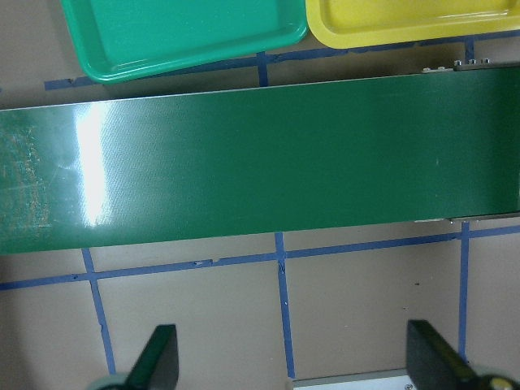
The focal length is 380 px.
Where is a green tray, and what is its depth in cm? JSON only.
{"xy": [127, 40], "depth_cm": 41.8}
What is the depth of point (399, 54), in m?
0.428
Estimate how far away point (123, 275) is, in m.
0.489
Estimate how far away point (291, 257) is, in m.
0.486
